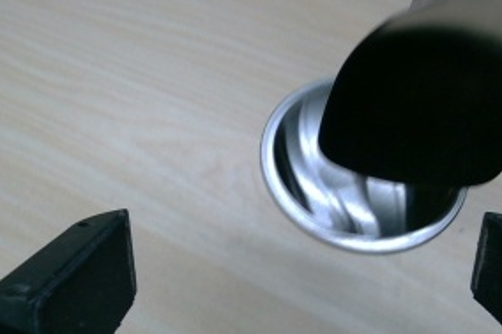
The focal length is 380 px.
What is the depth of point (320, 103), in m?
0.291
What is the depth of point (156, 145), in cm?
27.6
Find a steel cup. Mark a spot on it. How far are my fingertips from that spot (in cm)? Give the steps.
Where the fingertips would meet: at (299, 232), depth ≈ 11.2 cm
Steel cup: at (311, 198), depth ≈ 25.7 cm
Ahead = object depth − fingertip depth = 25.7 − 11.2 = 14.5 cm
Right of the fingertips ≈ 2.0 cm
Down from the fingertips ≈ -1.2 cm
Total distance = √(ahead² + right² + down²) = √(14.5² + 2.0² + (-1.2)²) = 14.7 cm
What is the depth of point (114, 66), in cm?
30.9
